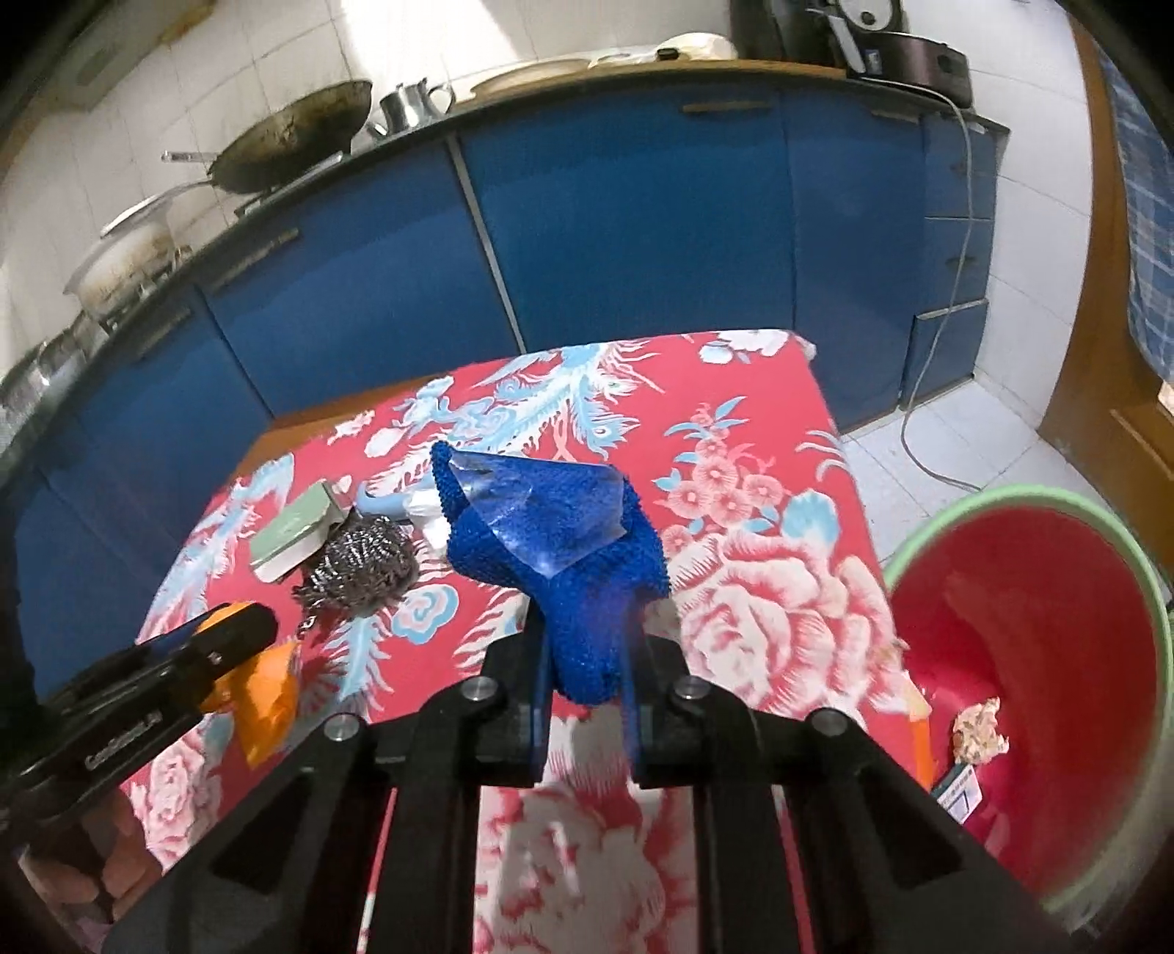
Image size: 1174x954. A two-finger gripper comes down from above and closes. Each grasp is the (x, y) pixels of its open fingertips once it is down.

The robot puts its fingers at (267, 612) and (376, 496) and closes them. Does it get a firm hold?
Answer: Yes

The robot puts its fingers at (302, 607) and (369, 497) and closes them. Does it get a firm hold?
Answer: No

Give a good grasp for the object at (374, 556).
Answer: [[271, 608], [393, 517]]

